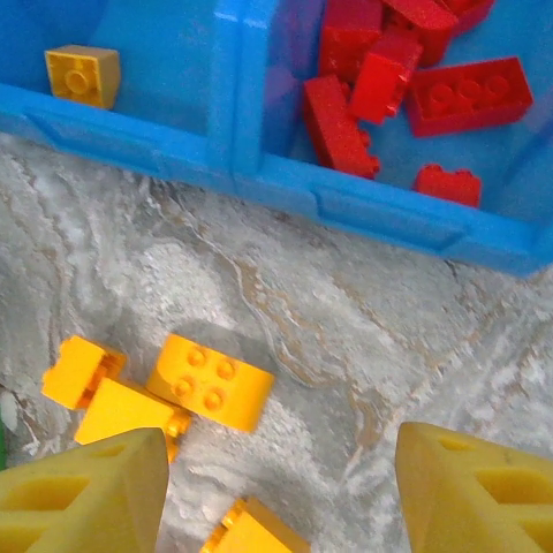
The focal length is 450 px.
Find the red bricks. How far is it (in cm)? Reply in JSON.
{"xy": [403, 69], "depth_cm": 21.8}
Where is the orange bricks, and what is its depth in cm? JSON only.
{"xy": [210, 381], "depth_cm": 22.5}
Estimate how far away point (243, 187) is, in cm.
22.3
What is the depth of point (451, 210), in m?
0.203
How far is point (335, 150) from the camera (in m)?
0.237
